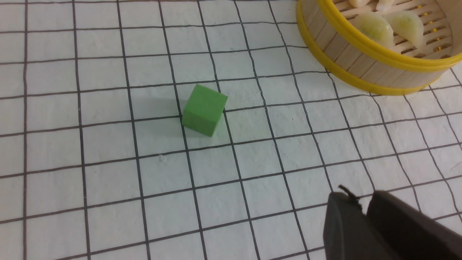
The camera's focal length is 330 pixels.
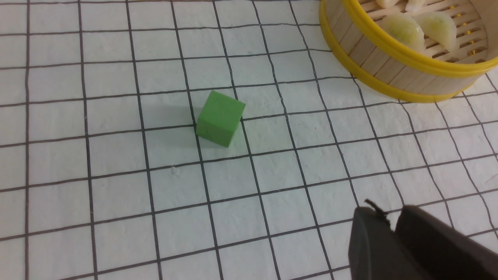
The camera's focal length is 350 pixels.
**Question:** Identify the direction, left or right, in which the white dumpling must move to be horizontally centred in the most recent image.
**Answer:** left

